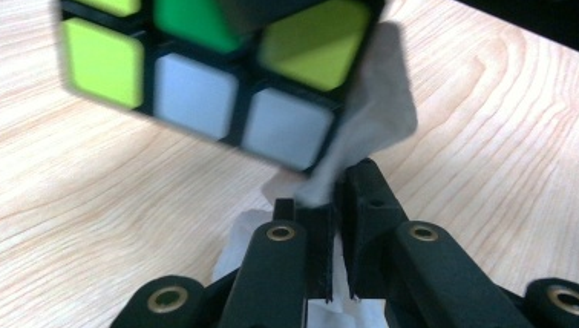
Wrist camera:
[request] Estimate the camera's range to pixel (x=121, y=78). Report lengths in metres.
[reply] around 0.093 metres
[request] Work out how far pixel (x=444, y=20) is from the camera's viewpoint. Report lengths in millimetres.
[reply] around 302 millimetres
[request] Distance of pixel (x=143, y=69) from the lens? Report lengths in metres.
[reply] around 0.090 metres
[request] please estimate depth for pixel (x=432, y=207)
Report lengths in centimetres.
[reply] around 16.5 centimetres
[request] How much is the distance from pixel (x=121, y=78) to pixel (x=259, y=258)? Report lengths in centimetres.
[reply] around 6.4 centimetres
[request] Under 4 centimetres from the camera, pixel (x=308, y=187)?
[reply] no
